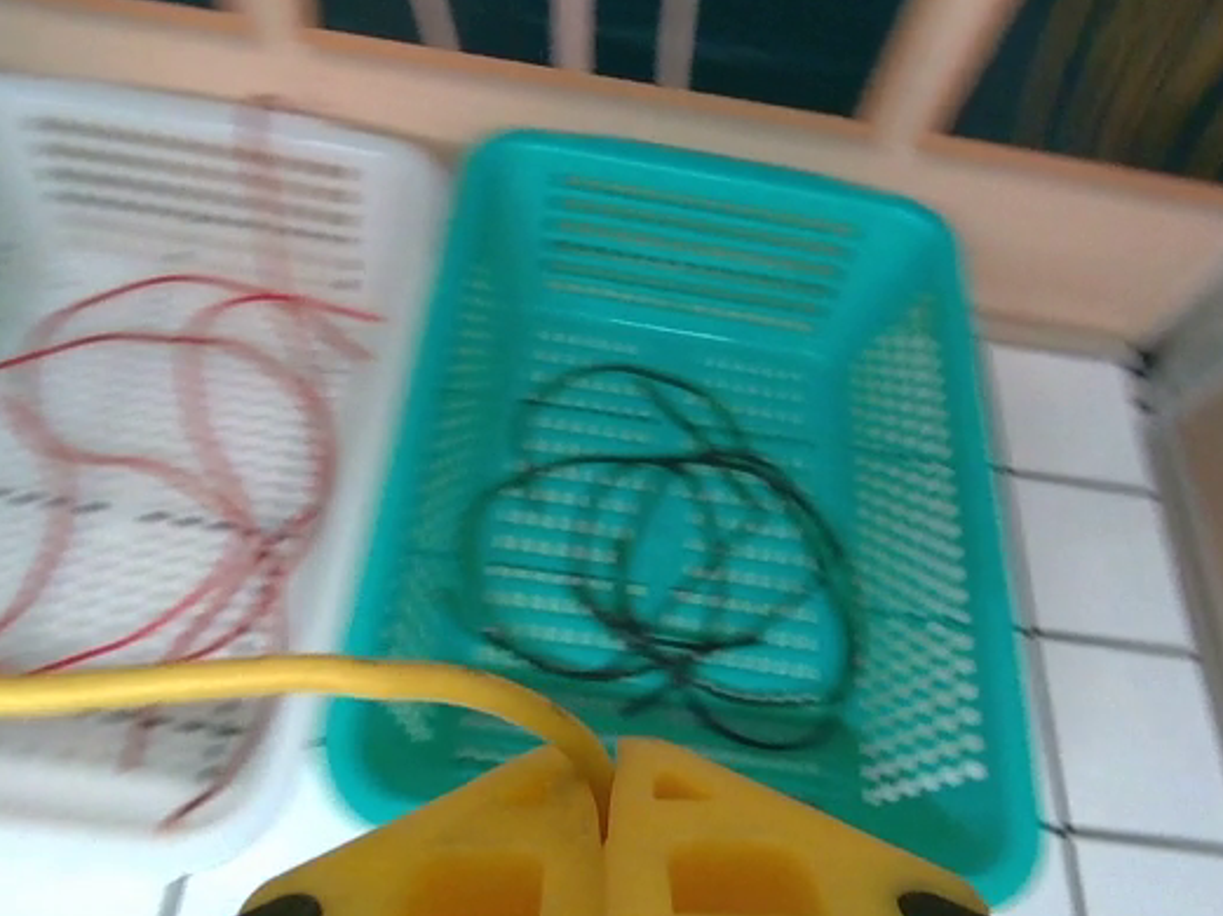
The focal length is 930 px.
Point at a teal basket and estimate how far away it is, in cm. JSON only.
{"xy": [801, 297], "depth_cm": 53.8}
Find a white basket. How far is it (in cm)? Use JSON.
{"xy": [3, 198], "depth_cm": 47.5}
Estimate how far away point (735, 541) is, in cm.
49.0
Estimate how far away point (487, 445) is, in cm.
49.3
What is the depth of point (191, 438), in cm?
48.2
